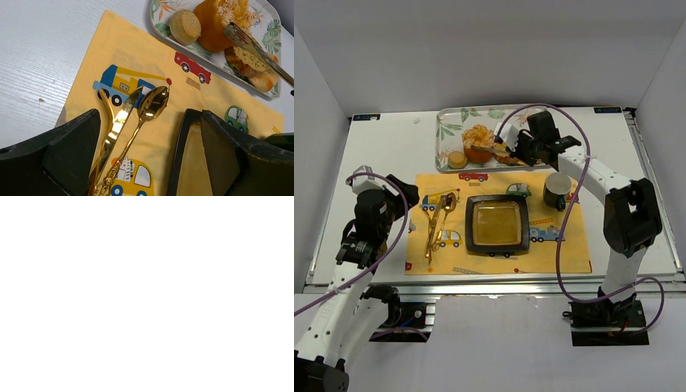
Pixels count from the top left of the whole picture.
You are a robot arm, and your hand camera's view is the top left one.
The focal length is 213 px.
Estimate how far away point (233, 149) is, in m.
0.086
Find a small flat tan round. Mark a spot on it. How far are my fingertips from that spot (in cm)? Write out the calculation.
Where the fingertips would meet: at (149, 114), depth ≈ 14.9 cm
Small flat tan round: at (184, 26), depth ≈ 39.3 cm
Ahead = object depth - fingertip depth = 39.3 - 14.9 = 24.4 cm
Right of the fingertips ≈ 5.6 cm
Down from the fingertips ≈ -13.6 cm
Straight-line distance = √(ahead² + right² + down²) = √(24.4² + 5.6² + (-13.6)²) = 28.5 cm
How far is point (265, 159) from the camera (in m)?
0.062
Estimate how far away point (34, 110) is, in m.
0.272
